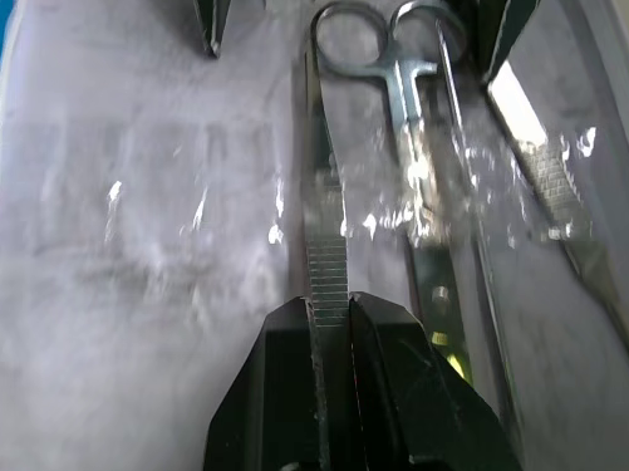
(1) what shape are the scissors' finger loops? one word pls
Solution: Round
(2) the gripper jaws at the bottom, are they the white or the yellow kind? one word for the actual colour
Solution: Black
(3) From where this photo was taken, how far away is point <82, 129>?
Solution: 4.8 inches
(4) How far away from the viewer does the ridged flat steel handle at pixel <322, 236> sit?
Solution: 4.3 inches
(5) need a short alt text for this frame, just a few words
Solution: Gripper at ridged metal tool beside scissors
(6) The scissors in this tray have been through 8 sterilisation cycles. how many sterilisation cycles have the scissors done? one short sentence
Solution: The scissors have done 8 sterilisation cycles.
